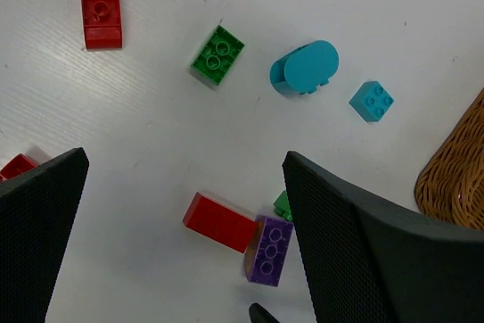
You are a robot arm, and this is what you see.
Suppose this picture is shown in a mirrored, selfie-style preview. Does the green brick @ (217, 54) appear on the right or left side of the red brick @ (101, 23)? left
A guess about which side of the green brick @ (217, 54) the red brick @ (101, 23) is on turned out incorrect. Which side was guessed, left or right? right
